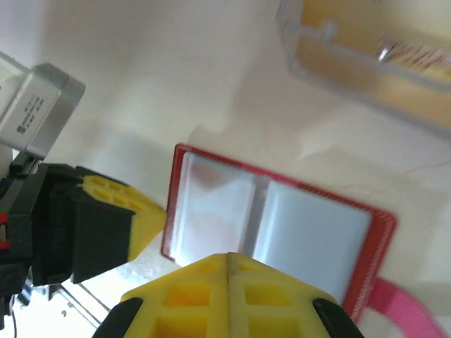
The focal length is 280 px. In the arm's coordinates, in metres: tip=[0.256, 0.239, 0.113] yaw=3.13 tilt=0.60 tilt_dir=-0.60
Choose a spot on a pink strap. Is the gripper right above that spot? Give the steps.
Pink strap: pixel (390, 301)
Where the gripper would land: (299, 204)
Offset right in the picture ≈ 0.054 m
Offset up in the picture ≈ -0.050 m
Picture right, in the arm's axes = (cos(yaw), sin(yaw)) = (cos(3.13), sin(3.13)) = (-1.000, 0.012)
Picture up, in the arm's axes = (-sin(yaw), cos(yaw)) = (-0.012, -1.000)
Move = offset right · picture right + offset up · picture up = 0.054 · (-1.000, 0.012) + (-0.050) · (-0.012, -1.000) = (-0.053, 0.051) m
Goal = tip + move = (0.256, 0.239) + (-0.053, 0.051) = (0.203, 0.290) m
Distance to move = √((-0.053)² + 0.051²) = 0.074 m
Lined up (within 0.02 m)? 0.074 ≥ 0.02, so no
